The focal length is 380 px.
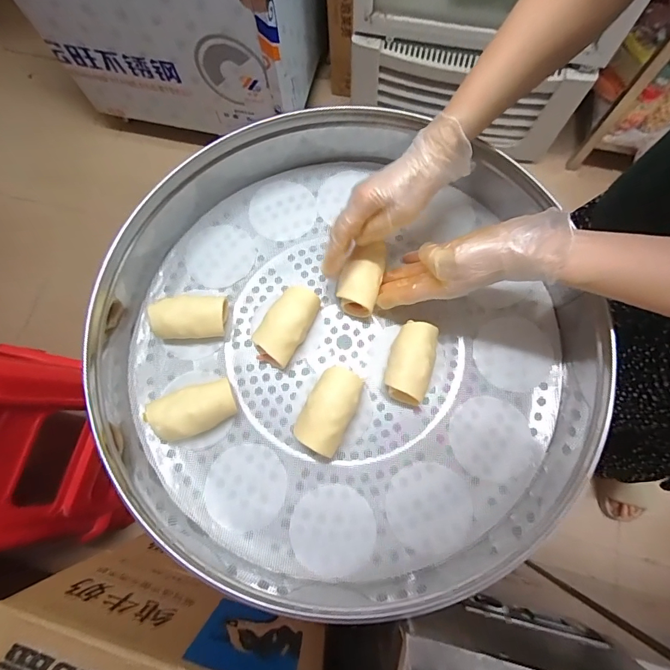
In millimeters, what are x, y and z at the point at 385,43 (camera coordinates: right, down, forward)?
(136, -783, 1029)

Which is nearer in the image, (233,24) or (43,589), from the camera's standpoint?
(43,589)

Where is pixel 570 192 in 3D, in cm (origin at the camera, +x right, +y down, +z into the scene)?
(79.3, -48.1, 128.9)

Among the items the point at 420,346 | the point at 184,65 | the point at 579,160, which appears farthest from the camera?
the point at 579,160

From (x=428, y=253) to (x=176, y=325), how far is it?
286mm

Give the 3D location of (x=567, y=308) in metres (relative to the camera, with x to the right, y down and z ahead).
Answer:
(0.267, -0.030, 0.441)

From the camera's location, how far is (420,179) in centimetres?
36.6

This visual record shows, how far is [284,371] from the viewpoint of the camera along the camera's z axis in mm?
452

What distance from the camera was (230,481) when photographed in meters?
0.420

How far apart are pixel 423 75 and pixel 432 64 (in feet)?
0.125

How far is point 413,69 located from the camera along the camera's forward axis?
1067 millimetres

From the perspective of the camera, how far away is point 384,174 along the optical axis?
1.277ft

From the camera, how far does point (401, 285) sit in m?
0.428

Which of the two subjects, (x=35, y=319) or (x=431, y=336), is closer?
(x=431, y=336)

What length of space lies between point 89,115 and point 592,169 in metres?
1.714

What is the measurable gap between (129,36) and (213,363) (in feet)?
3.277

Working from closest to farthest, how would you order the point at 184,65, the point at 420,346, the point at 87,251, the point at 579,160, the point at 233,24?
1. the point at 420,346
2. the point at 233,24
3. the point at 184,65
4. the point at 579,160
5. the point at 87,251

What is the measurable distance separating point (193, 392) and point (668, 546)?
4.157ft

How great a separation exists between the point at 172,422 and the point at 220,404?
0.166 feet

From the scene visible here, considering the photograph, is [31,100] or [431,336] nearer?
[431,336]

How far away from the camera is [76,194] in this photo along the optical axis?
53.14 inches

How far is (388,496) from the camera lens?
16.27 inches

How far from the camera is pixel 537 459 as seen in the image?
425 mm
